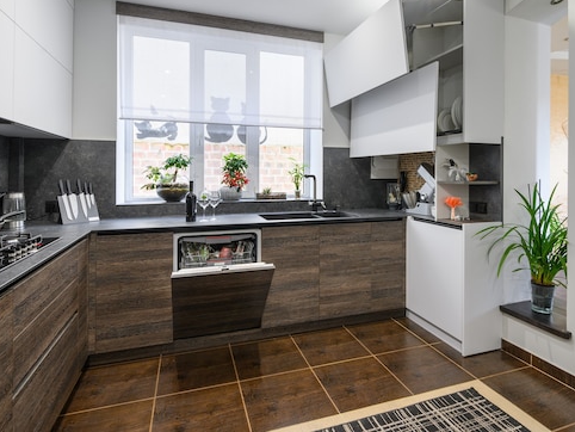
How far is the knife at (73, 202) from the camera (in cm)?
258.3
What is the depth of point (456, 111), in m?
2.746
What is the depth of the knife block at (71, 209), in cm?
253.9
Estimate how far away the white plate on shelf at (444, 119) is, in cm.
285.6
